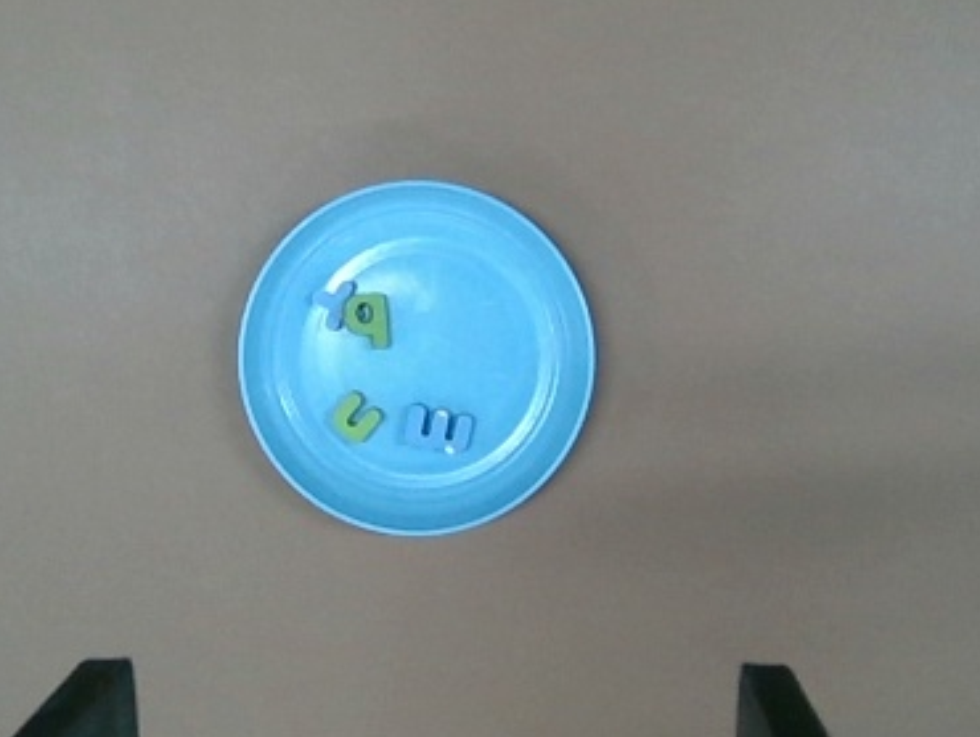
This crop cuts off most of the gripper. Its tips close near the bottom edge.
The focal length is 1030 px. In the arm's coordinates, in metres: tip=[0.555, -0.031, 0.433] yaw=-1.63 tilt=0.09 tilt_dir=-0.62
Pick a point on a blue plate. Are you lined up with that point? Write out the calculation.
Blue plate: at (419, 324)
Going straight down, the gripper lands at: (451, 432)
Gap right in the image ≈ -0.017 m
Gap up in the image ≈ 0.063 m
Image right, in the arm's axes = (cos(yaw), sin(yaw)) = (cos(-1.63), sin(-1.63)) = (-0.059, -0.998)
Image up, in the arm's axes = (-sin(yaw), cos(yaw)) = (0.998, -0.059)
Move = gap right × image right + gap up × image up = -0.017 × (-0.059, -0.998) + 0.063 × (0.998, -0.059) = (0.064, 0.013) m
Goal = tip + move = (0.555, -0.031) + (0.064, 0.013) = (0.619, -0.018) m
Length of the move = √(0.064² + 0.013²) = 0.065 m
Lined up (within 0.02 m)? 0.065 ≥ 0.02, so no
